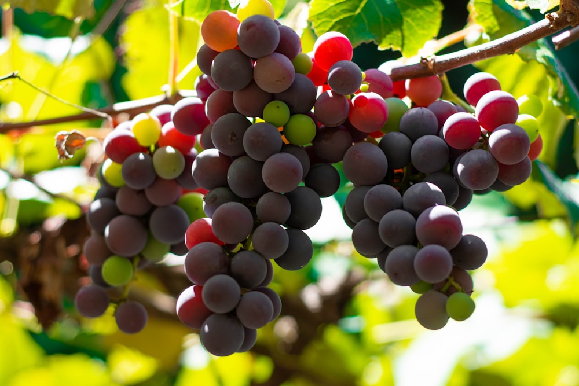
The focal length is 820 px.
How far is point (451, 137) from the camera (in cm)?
30.2
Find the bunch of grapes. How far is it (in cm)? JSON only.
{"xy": [138, 210], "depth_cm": 35.5}
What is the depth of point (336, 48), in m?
0.314
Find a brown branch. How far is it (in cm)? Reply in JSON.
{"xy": [482, 50], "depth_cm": 32.4}
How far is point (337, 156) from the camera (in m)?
0.313
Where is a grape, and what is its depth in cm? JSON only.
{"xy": [439, 227], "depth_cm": 27.8}
